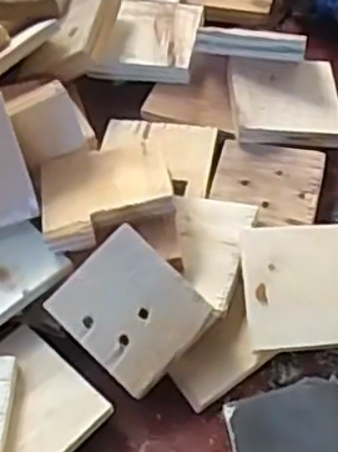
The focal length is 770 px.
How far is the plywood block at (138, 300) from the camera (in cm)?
50.5
